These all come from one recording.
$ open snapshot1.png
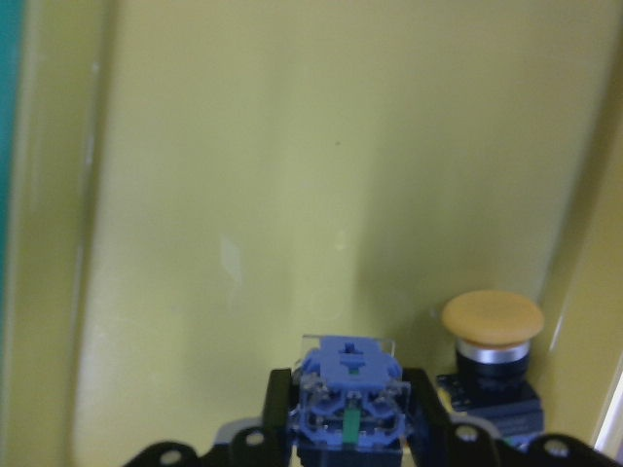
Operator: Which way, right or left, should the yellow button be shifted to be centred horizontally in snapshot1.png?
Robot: left
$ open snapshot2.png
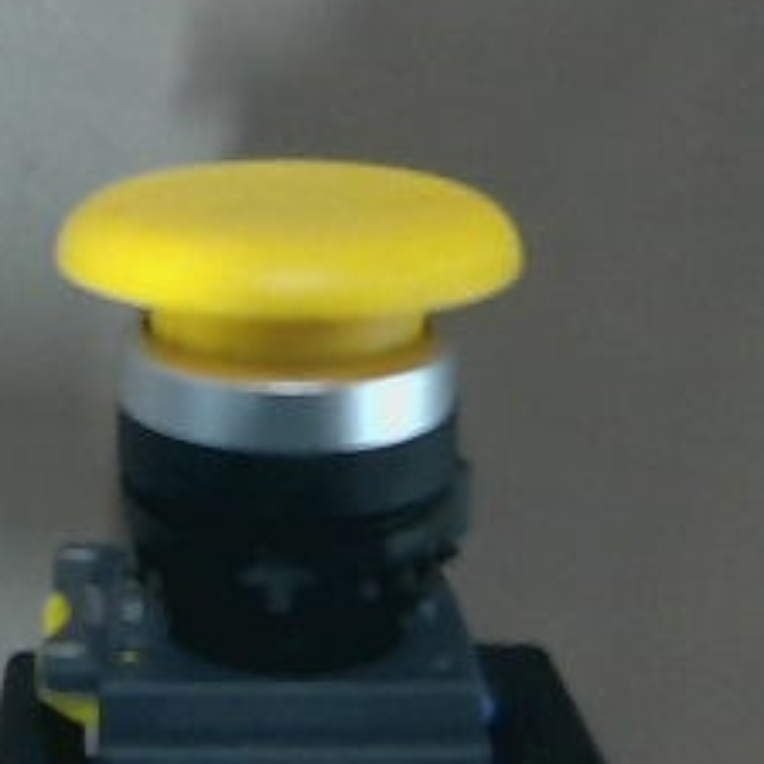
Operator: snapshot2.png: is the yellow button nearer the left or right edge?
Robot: left
